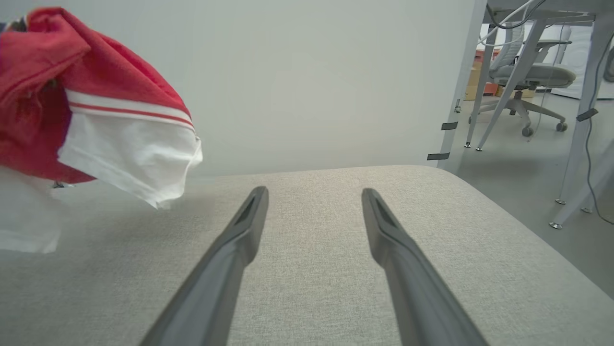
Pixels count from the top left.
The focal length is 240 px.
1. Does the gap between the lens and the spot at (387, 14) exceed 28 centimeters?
yep
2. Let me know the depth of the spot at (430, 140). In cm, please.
68
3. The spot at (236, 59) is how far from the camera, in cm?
56
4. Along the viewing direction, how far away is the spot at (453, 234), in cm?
30
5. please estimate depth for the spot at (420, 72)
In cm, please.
59
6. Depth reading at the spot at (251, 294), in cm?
23
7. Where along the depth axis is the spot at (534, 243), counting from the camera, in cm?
29
